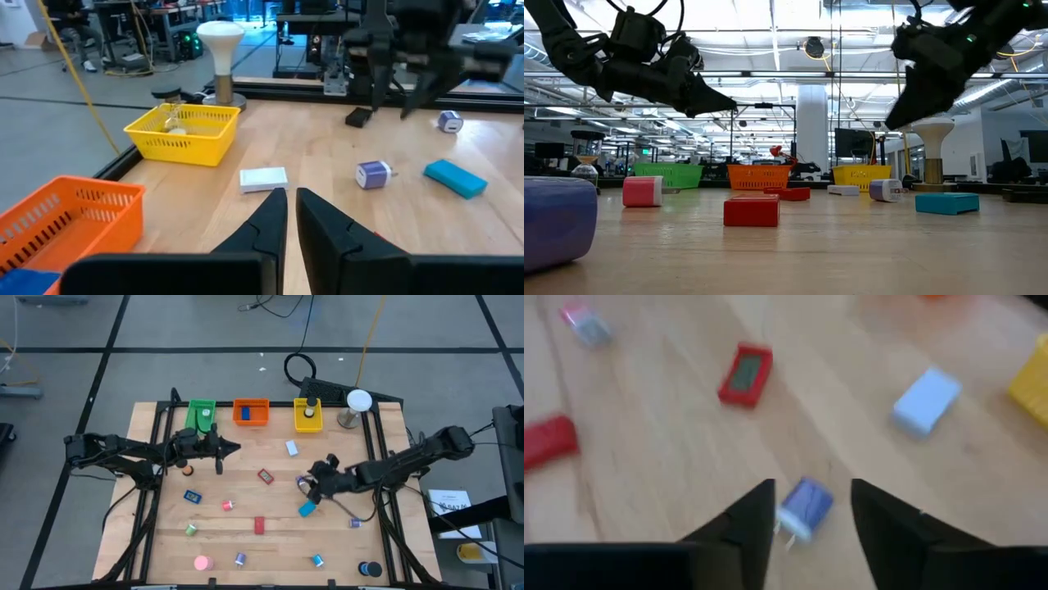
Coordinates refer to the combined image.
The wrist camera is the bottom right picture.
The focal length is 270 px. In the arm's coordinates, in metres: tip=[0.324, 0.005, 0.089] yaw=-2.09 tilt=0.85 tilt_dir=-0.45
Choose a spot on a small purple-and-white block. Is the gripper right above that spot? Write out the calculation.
Small purple-and-white block: pixel (805, 505)
Spot straight below the gripper: (814, 526)
Error right in the picture ≈ -0.006 m
Error up in the picture ≈ 0.014 m
Picture right, in the arm's axes = (cos(yaw), sin(yaw)) = (cos(-2.09), sin(-2.09)) = (-0.496, -0.868)
Picture up, in the arm's axes = (-sin(yaw), cos(yaw)) = (0.868, -0.496)
Move = error right × picture right + error up × picture up = -0.006 × (-0.496, -0.868) + 0.014 × (0.868, -0.496) = (0.015, -0.002) m
Goal = tip + move = (0.324, 0.005) + (0.015, -0.002) = (0.339, 0.003) m
Length of the move = √(0.015² + (-0.002)²) = 0.015 m
Lined up (within 0.02 m)? 0.015 < 0.02, so yes
